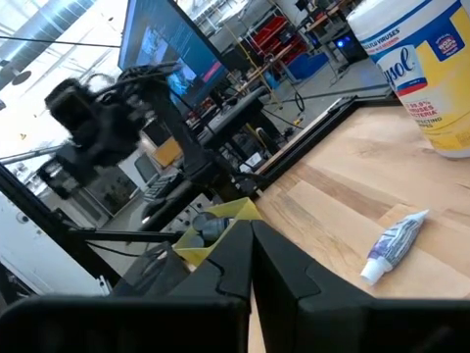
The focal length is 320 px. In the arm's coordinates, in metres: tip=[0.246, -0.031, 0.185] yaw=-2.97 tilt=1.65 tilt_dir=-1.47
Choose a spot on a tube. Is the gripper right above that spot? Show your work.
Tube: pixel (391, 248)
Where the gripper would land: below the image
Error right in the image ≈ 0.057 m
Error up in the image ≈ 0.192 m
Image right, in the arm's axes = (cos(yaw), sin(yaw)) = (cos(-2.97), sin(-2.97)) = (-0.985, -0.171)
Image up, in the arm's axes = (-sin(yaw), cos(yaw)) = (0.171, -0.985)
Move = error right × image right + error up × image up = 0.057 × (-0.985, -0.171) + 0.192 × (0.171, -0.985) = (-0.023, -0.199) m
Target = tip + move = (0.246, -0.031) + (-0.023, -0.199) = (0.223, -0.230) m
Distance to move = √((-0.023)² + (-0.199)²) = 0.200 m
Lined up (within 0.02 m)? 0.200 ≥ 0.02, so no
